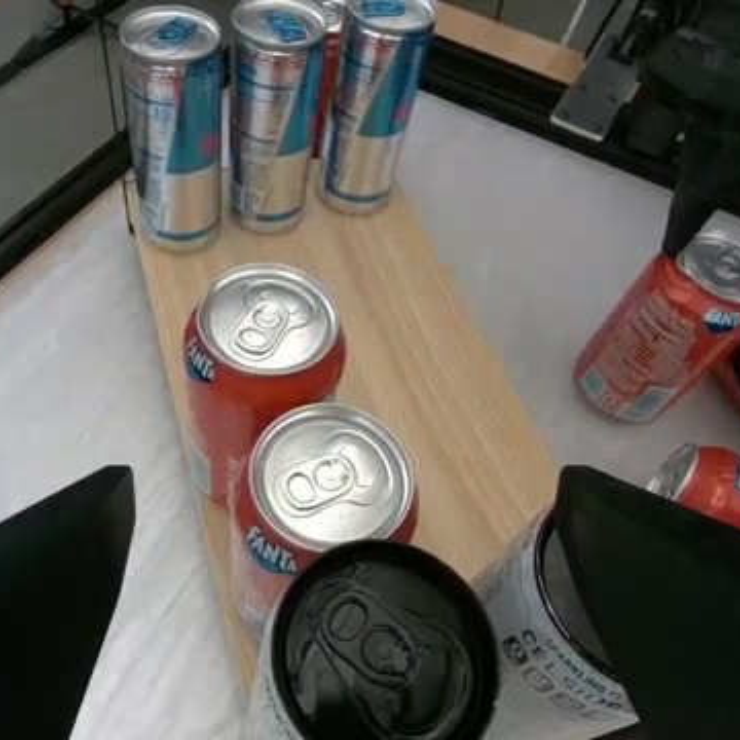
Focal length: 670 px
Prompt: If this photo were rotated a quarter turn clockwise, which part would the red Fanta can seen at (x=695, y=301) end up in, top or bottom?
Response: bottom

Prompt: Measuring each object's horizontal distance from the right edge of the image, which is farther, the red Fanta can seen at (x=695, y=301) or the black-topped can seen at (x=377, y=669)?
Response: the black-topped can

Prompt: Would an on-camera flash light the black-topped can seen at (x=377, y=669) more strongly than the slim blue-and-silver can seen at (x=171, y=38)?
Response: yes

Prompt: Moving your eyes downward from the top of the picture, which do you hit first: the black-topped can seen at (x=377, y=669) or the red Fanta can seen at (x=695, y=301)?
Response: the red Fanta can

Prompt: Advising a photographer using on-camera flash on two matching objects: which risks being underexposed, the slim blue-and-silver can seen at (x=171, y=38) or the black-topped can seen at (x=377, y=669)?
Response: the slim blue-and-silver can

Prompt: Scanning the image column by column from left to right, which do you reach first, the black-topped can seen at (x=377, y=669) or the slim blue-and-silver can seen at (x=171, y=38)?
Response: the slim blue-and-silver can

